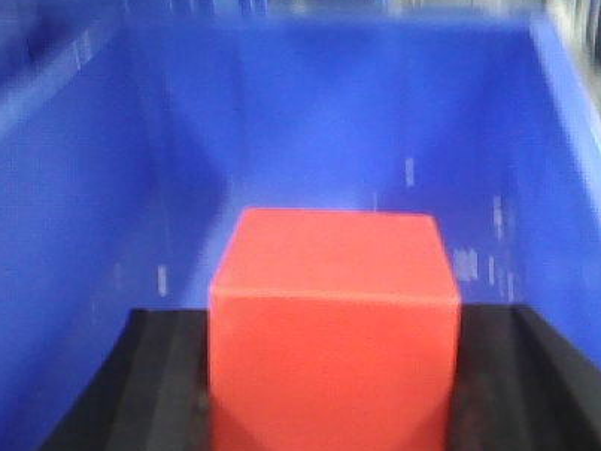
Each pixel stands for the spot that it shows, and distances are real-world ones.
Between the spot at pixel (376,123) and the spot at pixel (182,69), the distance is 7 in.
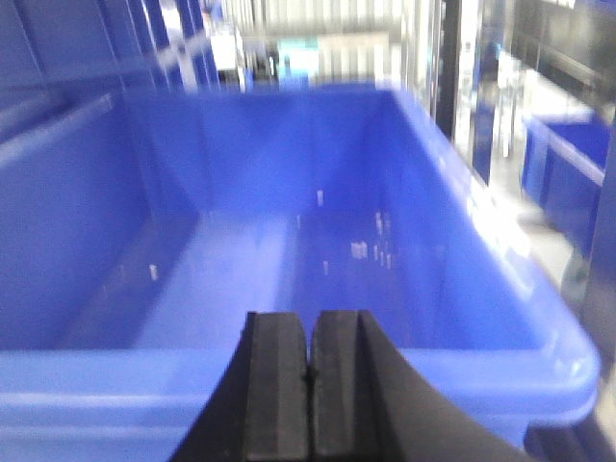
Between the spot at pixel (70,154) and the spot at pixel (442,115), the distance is 26 in.
